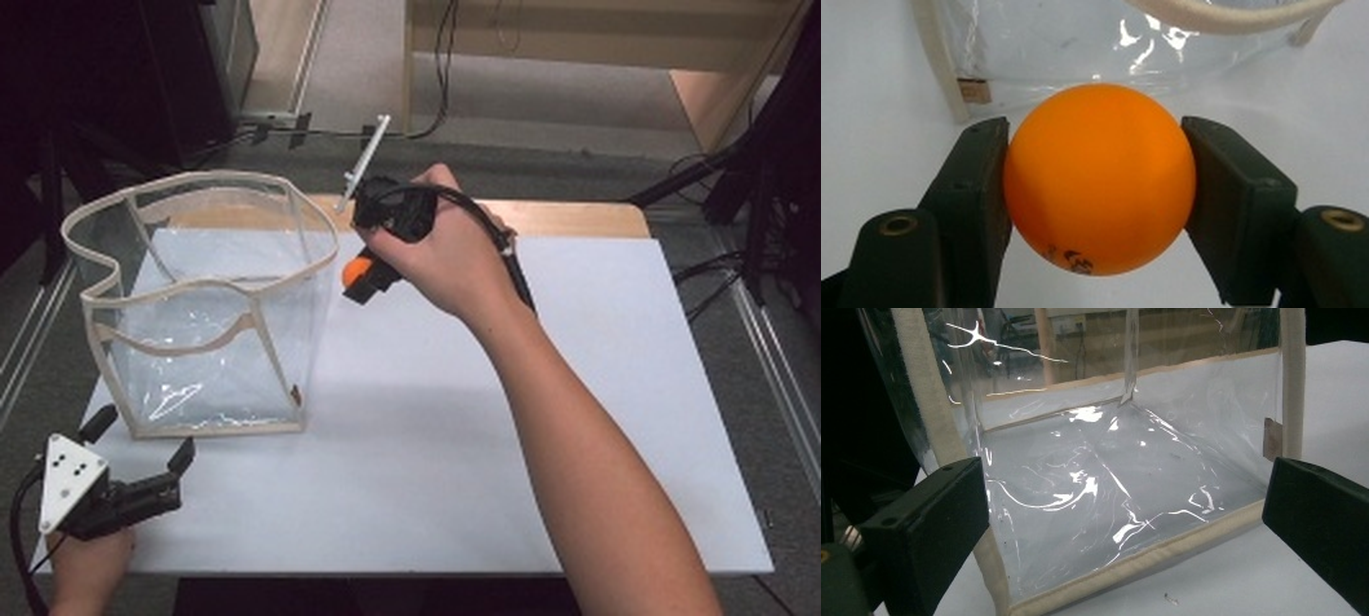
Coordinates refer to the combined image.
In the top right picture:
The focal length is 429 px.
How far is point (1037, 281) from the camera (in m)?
0.283
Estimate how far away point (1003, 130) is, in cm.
10.6
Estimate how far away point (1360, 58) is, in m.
0.286
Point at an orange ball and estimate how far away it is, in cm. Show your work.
Position in the image: (1099, 180)
Edge pixels: (1032, 110), (1167, 245)
Apparent size = √((1167 - 1032)² + (245 - 110)²) = 191 px
True size ≈ 4.2 cm
Distance from the camera = focal length × true size / apparent size = 429 × 4.2 / 191 = 9.4 cm
